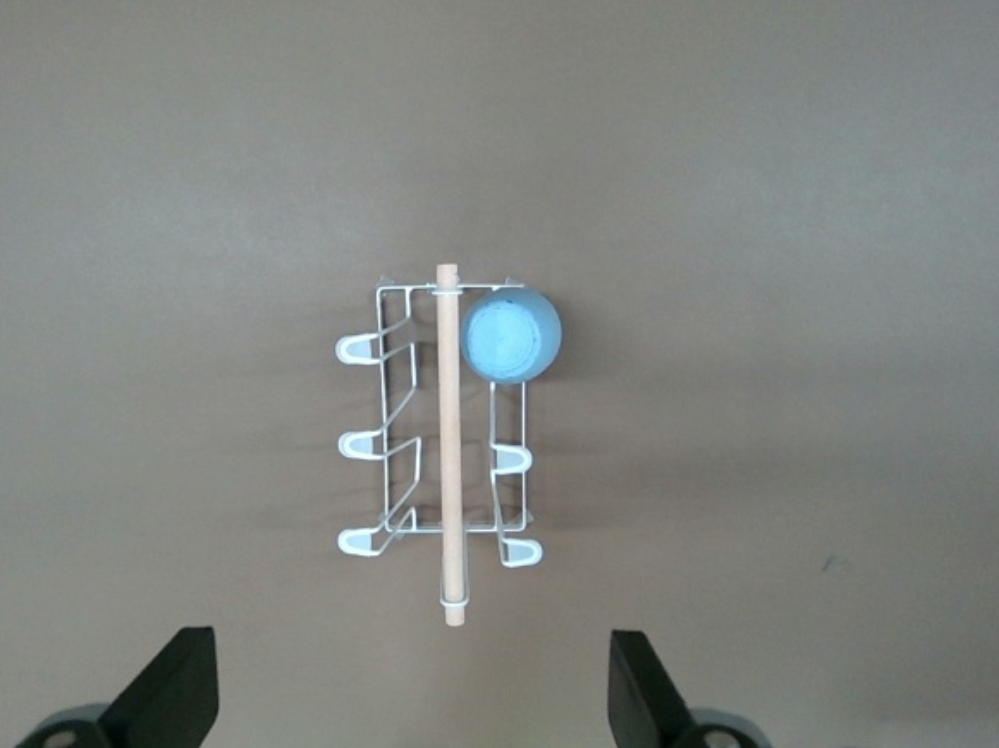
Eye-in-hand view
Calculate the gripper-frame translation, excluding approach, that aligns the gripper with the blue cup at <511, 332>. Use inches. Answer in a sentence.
To center the blue cup at <511, 332> on the tool axis, the gripper moves 1.9 inches right and 3.7 inches up.

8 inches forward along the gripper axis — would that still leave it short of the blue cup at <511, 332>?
Yes

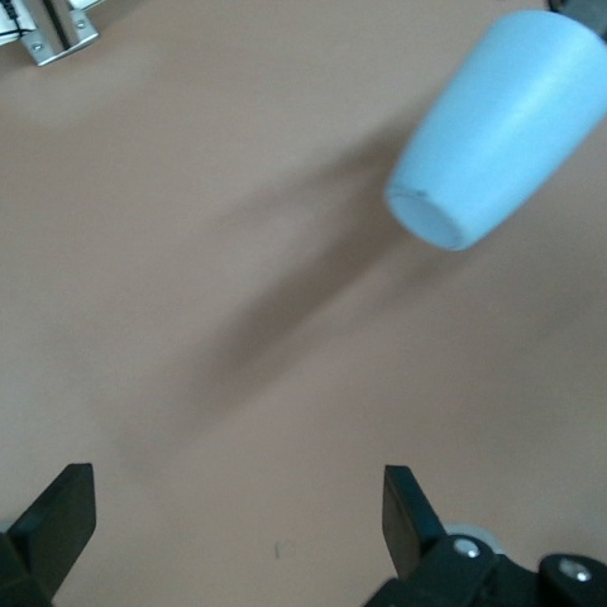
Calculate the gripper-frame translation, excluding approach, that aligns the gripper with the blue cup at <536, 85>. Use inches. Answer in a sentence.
To center the blue cup at <536, 85> on the tool axis, the gripper moves 5.1 inches right and 6.2 inches up.

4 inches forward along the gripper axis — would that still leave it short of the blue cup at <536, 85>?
No

